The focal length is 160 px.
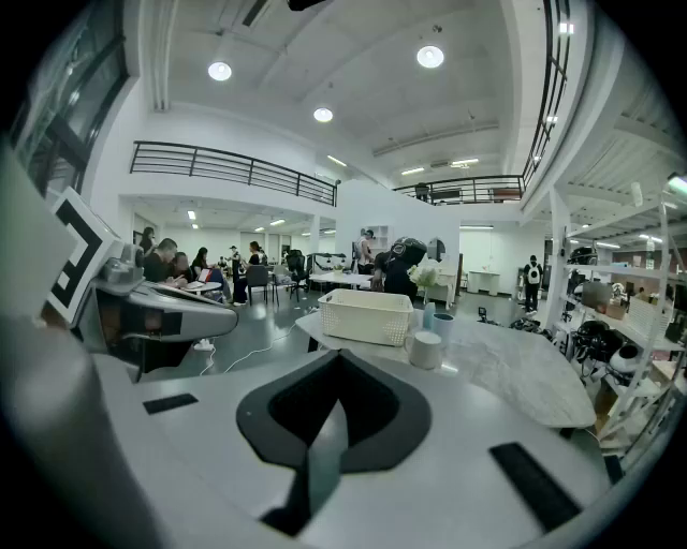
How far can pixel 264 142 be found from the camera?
3.669 metres

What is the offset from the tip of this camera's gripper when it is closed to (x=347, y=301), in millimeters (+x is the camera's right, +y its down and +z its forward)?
(24, 100, 718)

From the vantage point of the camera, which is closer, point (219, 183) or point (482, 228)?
point (219, 183)

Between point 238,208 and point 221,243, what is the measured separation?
1.567m

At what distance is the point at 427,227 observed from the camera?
11.479 ft

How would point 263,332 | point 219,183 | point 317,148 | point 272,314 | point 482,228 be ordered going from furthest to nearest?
1. point 317,148
2. point 482,228
3. point 219,183
4. point 272,314
5. point 263,332

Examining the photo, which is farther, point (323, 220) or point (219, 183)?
point (323, 220)

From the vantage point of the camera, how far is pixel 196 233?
13.438 feet

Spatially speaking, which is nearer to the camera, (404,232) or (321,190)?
(404,232)

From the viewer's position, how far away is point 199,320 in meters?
0.105

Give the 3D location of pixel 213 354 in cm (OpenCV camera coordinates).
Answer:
(-142.9, 90.0, 137.3)

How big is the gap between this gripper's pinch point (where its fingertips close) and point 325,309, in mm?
506

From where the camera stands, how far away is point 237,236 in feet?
16.275

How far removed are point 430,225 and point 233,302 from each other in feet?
15.724

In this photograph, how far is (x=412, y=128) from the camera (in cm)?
399.9

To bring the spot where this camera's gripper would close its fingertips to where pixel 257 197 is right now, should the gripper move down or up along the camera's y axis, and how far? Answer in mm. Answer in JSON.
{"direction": "up", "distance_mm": 2053}

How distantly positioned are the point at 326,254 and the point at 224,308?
443.3cm

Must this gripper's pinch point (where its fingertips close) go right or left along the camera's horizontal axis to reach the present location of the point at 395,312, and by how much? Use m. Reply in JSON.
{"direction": "right", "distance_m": 0.182}

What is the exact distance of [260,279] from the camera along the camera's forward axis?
9.569 feet

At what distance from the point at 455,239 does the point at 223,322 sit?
13.326 feet

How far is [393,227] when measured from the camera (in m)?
4.027

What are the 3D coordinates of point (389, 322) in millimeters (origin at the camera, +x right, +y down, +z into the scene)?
(157, 174, 538)

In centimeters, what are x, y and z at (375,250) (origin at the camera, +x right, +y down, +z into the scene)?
(85.0, -59.6, 434.5)

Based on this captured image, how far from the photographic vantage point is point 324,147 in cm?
462.3

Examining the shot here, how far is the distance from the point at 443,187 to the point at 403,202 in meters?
1.808

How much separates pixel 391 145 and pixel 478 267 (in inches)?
209.69

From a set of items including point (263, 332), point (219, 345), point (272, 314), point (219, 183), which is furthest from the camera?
point (219, 183)
